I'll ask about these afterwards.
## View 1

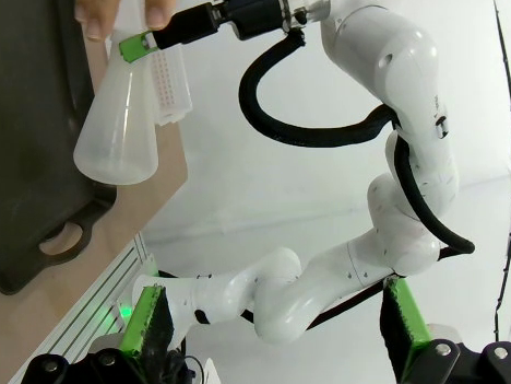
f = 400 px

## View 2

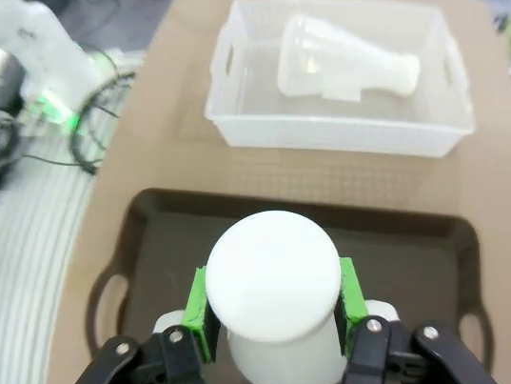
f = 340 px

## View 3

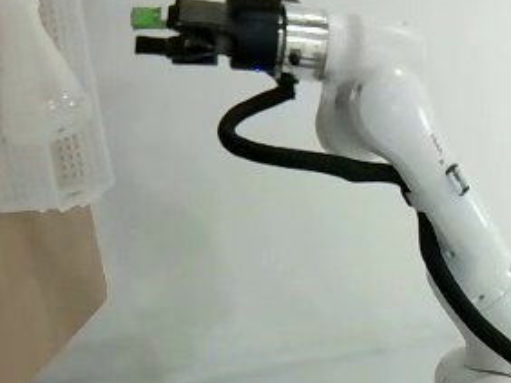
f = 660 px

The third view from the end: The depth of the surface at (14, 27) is three hundred eighty-four millimetres.
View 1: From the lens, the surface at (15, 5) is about three hundred eighty-five millimetres away.
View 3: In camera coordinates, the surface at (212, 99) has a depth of one thousand four hundred ninety-five millimetres.
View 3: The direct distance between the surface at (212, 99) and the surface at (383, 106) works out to eight hundred sixty-five millimetres.
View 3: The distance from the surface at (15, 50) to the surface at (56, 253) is two hundred ninety-three millimetres.
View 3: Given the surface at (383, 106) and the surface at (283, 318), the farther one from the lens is the surface at (283, 318).
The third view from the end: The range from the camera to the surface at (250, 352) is one thousand eight hundred seventy-two millimetres.
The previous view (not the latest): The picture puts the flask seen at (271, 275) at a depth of one hundred twenty-four millimetres.
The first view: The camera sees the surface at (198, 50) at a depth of one thousand four hundred thirty-eight millimetres.
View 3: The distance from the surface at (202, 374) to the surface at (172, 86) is seven hundred thirty-two millimetres.
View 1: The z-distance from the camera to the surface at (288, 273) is nine hundred four millimetres.
